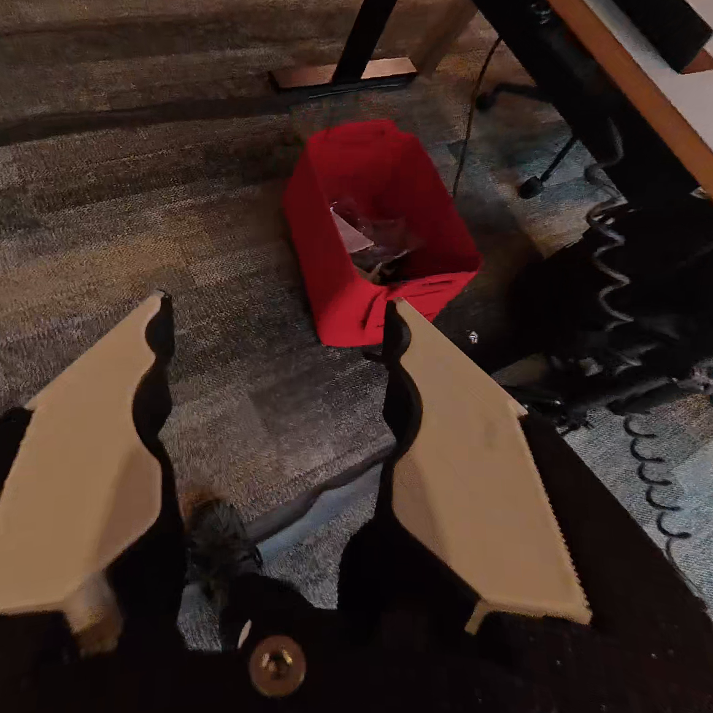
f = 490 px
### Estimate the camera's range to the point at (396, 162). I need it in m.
about 1.30 meters

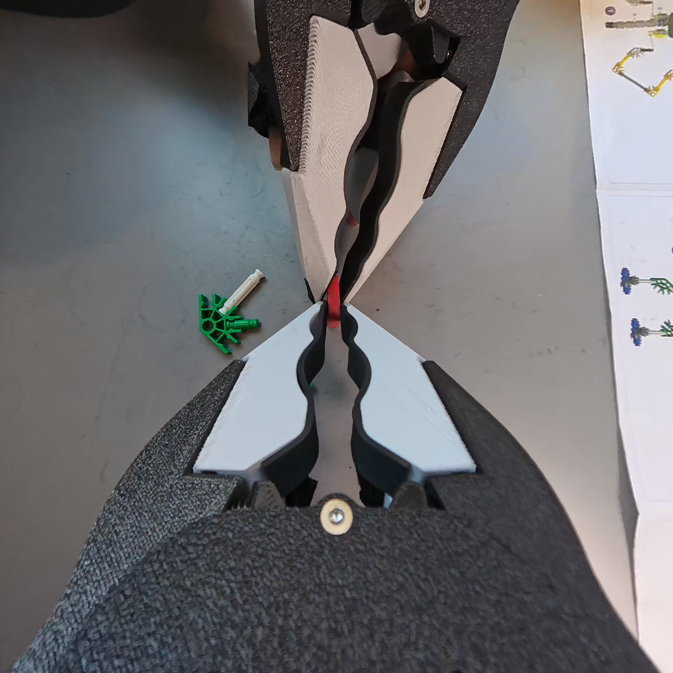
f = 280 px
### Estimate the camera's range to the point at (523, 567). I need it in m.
about 0.05 meters

